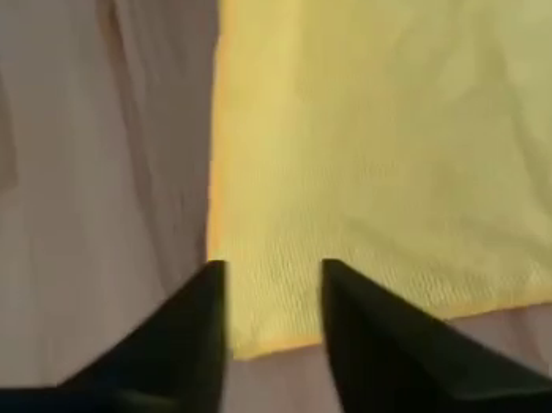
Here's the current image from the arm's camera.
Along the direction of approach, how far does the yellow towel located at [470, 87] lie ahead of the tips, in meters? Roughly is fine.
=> around 0.13 metres
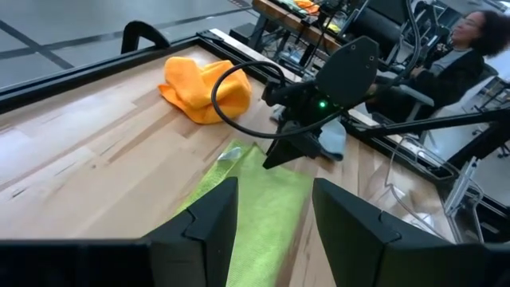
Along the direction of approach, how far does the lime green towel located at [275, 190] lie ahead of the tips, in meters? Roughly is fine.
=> around 0.27 metres
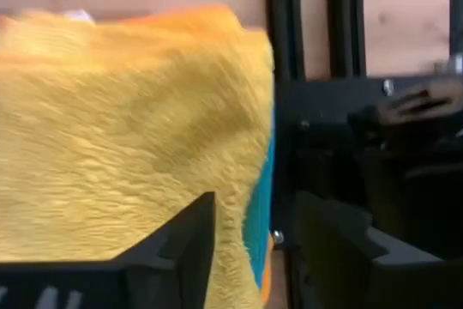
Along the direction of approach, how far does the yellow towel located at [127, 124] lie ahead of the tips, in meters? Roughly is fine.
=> around 0.04 metres
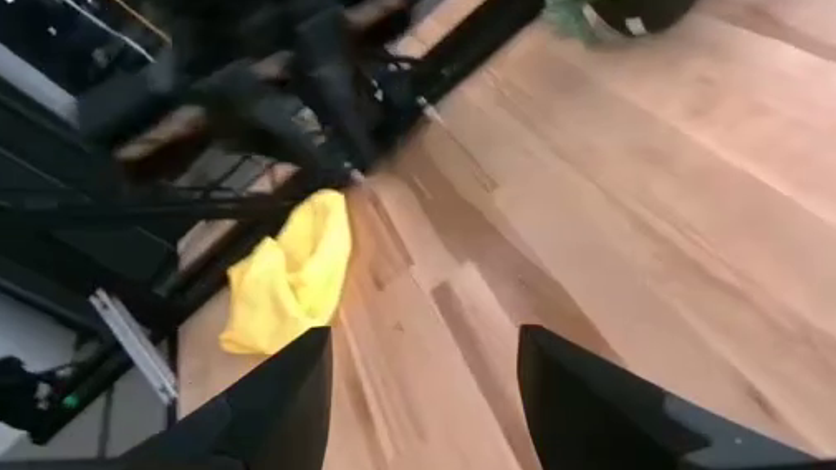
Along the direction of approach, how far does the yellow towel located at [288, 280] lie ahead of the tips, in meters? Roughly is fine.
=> around 0.40 metres
